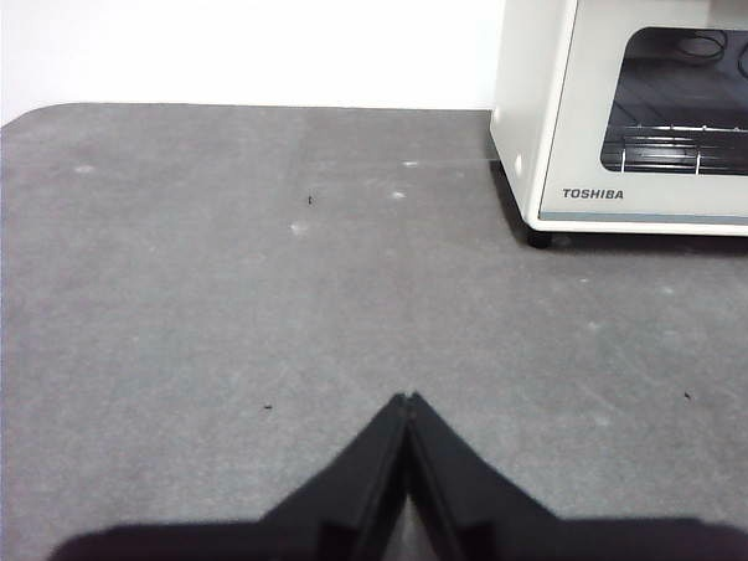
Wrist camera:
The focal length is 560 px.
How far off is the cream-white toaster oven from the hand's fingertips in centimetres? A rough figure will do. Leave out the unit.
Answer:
30
